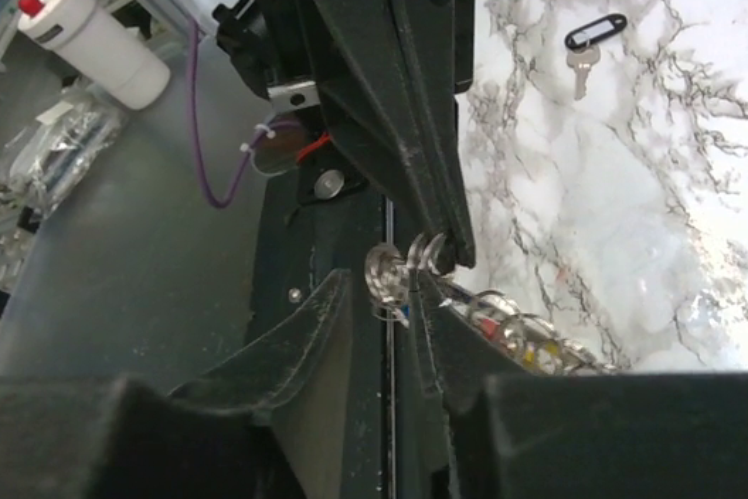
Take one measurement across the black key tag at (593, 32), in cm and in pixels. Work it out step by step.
Real size ≈ 4.8 cm
Endpoints: (565, 45), (625, 18)
Apparent size = √((625 - 565)² + (45 - 18)²) = 66 px
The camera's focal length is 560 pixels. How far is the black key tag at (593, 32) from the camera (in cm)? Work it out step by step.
Distance = focal length · real size / apparent size = 560 · 4.8 / 66 = 40.7 cm
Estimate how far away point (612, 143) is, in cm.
38.0
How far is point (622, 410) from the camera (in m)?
0.033
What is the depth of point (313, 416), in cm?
10.2
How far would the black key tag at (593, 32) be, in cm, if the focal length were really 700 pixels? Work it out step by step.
Distance = focal length · real size / apparent size = 700 · 4.8 / 66 = 50.9 cm
